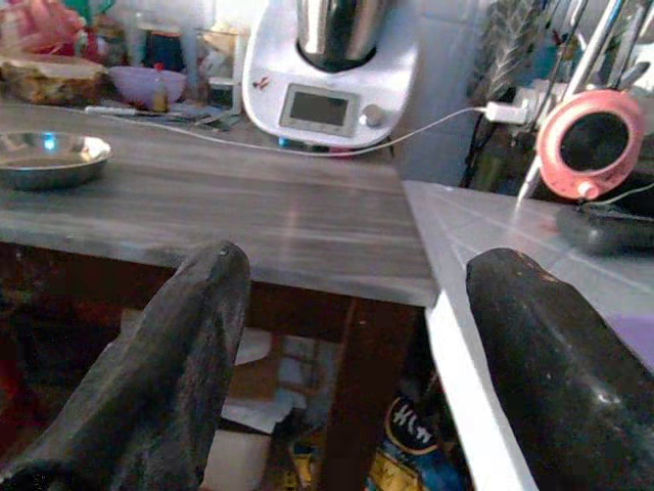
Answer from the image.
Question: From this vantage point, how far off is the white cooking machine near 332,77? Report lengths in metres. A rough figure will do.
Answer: 0.65

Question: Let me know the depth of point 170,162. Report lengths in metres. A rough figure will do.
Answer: 0.50

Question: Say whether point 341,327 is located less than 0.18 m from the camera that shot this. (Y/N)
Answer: N.

